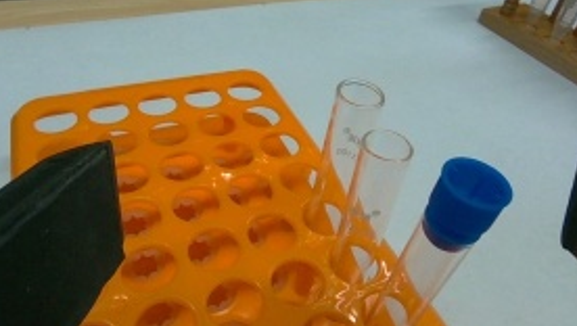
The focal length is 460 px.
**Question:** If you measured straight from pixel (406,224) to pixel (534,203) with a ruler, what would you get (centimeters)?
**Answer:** 8.7 centimeters

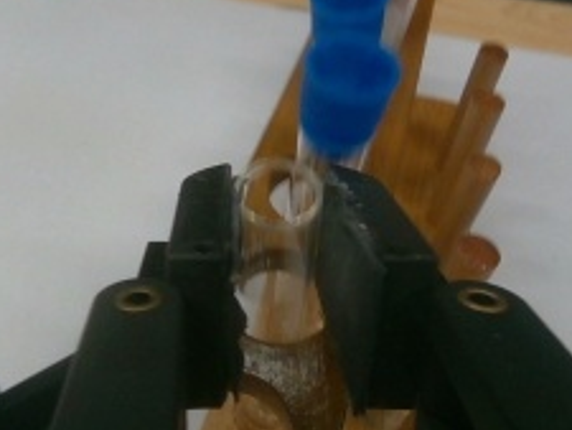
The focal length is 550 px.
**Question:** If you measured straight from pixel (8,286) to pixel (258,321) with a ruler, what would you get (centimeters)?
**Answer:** 15.2 centimeters

